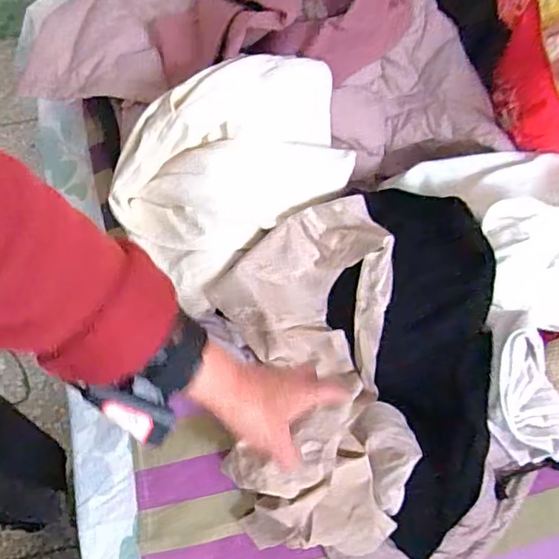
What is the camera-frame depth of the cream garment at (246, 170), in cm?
62.6
